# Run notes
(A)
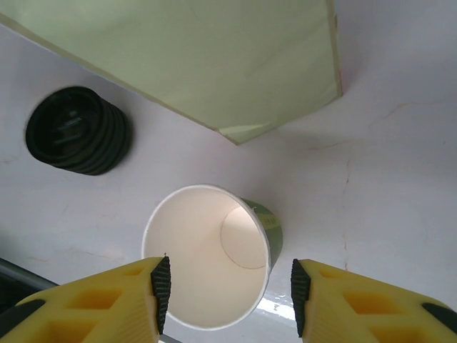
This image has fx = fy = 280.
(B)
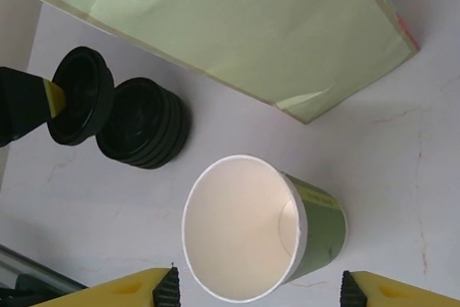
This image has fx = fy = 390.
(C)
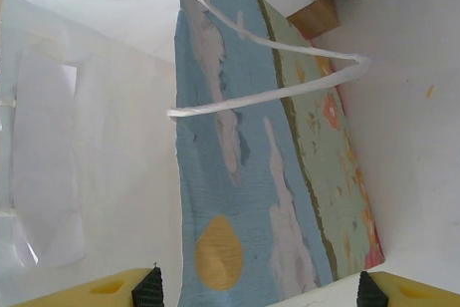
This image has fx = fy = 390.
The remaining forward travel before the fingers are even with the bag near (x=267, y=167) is 12 cm.
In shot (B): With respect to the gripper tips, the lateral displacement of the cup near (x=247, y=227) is 1 cm to the left.
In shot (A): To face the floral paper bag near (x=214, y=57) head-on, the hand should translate 1 cm to the left and 6 cm up.
